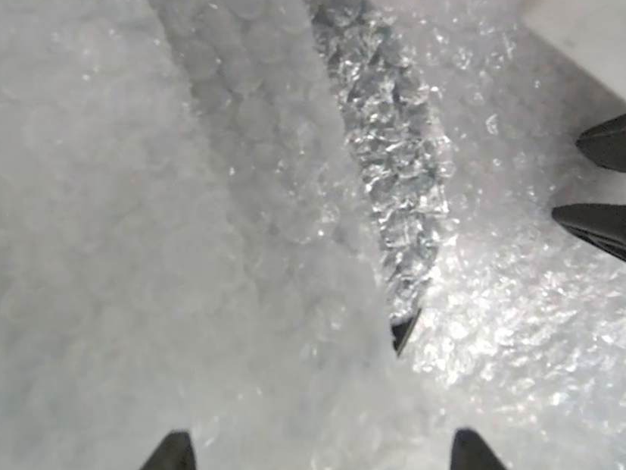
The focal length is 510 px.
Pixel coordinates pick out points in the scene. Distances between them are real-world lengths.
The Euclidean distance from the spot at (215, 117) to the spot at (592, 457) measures 17.5 centimeters.
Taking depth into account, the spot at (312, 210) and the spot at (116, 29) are 7.0 centimeters apart.
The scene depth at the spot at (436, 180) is 15.5 centimeters.
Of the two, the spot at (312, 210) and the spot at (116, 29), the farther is the spot at (312, 210).
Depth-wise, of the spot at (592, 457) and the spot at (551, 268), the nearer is the spot at (551, 268).
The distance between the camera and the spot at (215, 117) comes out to 13.9 centimeters.
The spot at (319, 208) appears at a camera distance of 14.9 centimeters.
